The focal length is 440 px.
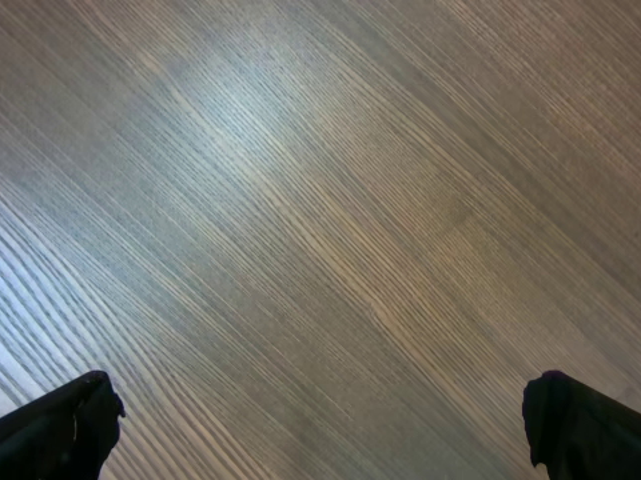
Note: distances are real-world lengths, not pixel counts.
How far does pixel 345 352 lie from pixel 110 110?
228 mm

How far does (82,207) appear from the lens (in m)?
0.29

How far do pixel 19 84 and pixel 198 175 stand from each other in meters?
0.14

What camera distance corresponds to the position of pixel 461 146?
0.970 feet

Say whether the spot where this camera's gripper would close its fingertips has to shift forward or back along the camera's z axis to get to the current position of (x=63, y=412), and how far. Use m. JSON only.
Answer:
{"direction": "back", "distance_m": 0.017}

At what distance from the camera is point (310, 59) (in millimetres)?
296

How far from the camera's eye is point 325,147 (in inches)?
11.62

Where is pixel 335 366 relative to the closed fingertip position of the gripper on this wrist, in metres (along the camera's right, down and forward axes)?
(0.009, 0.051, 0.197)

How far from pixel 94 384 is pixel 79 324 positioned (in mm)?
235

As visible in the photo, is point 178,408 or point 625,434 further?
point 178,408

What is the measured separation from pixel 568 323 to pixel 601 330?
2.4 centimetres

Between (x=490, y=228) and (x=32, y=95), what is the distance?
1.062ft

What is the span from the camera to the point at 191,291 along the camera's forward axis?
293 millimetres

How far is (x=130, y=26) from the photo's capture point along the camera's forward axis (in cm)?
29.6

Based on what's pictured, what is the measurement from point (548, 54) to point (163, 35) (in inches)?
10.47

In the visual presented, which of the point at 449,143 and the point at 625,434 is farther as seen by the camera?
the point at 449,143

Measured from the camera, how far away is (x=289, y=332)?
293mm

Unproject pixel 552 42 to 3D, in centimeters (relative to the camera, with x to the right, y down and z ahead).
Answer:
(16.2, -13.9, 29.7)

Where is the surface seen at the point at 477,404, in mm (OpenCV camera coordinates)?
(107, 113, 293)

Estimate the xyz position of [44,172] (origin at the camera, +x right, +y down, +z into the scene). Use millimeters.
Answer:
(-185, -45, 293)

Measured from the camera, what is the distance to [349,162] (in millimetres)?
295

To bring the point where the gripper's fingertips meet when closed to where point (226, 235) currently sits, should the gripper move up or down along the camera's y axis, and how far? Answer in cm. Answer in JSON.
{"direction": "up", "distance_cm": 3.7}

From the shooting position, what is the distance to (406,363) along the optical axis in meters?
0.29

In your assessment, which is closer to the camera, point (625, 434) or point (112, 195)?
point (625, 434)

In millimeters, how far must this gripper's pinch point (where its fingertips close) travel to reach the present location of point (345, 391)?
209
